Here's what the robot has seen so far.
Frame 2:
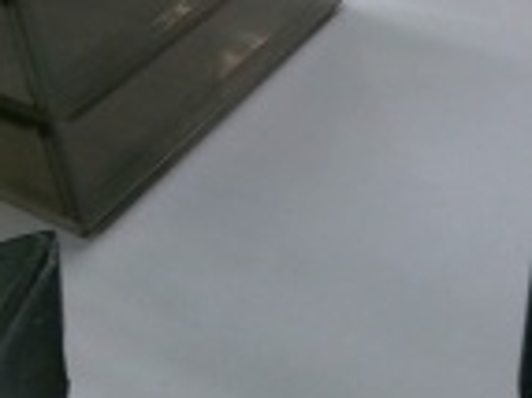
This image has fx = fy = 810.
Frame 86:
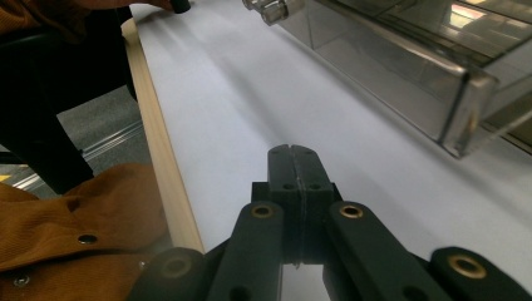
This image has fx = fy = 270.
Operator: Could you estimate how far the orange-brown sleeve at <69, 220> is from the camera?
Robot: Around 0.258 m
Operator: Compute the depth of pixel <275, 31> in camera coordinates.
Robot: Around 0.285 m
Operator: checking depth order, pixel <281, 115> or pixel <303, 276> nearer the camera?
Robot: Pixel <303, 276>
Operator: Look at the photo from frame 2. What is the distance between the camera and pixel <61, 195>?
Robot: Around 0.203 m
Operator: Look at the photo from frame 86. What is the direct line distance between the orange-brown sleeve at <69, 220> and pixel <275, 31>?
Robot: Around 0.275 m
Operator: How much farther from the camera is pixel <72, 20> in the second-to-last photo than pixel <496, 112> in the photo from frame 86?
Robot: 0.109 m
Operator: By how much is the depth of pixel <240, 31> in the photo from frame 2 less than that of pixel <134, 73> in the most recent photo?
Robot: 0.092 m
